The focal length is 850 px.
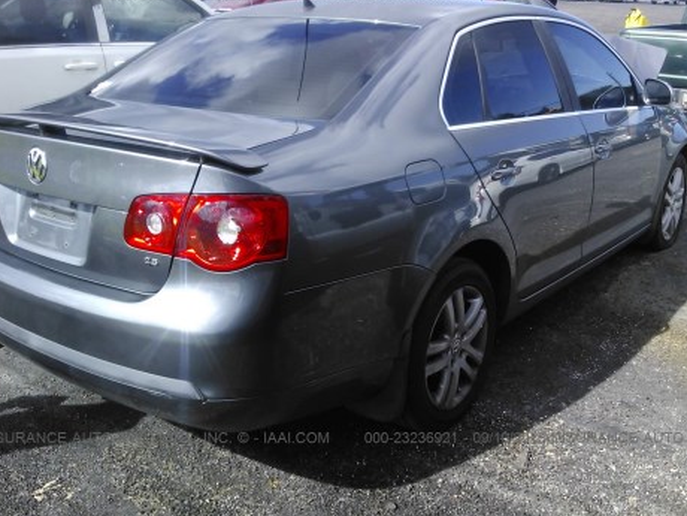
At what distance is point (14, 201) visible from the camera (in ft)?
10.0

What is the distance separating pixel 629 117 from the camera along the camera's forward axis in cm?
478

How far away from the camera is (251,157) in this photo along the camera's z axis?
262cm

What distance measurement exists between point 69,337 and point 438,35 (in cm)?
186

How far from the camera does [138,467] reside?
3.17 meters

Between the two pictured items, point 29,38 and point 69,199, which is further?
point 29,38

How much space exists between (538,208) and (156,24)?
4.15 m

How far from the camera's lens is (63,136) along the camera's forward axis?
284 cm

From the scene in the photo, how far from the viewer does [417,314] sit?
3072 mm

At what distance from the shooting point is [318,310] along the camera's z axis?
2.66 metres

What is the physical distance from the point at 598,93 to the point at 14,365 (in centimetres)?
324

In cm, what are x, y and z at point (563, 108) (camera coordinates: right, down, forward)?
(107, -73, 411)

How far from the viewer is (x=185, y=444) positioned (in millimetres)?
3336

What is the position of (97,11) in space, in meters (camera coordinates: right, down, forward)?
(-1.83, -1.84, 6.36)

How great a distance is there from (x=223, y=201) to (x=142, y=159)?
32cm

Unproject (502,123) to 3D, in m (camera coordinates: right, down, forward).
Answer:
(0.68, -0.57, 3.61)

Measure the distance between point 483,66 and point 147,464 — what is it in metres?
2.13

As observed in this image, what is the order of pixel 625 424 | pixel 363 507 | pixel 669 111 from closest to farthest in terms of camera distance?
pixel 363 507
pixel 625 424
pixel 669 111

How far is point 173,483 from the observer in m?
3.08

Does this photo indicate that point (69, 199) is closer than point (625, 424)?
Yes

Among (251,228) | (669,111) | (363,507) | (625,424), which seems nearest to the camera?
(251,228)

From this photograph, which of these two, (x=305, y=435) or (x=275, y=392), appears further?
(x=305, y=435)
